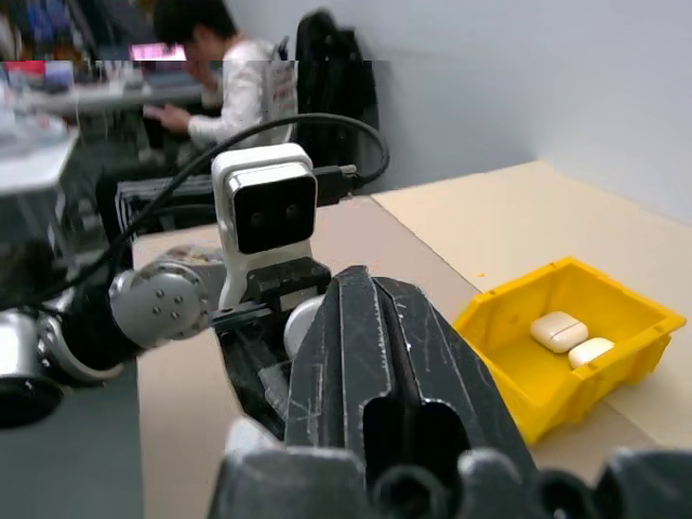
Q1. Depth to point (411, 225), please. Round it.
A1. The depth is 65cm.

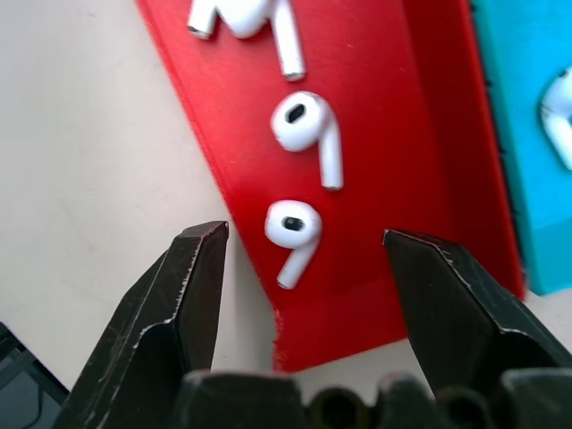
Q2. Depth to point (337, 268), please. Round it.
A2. The depth is 11cm.

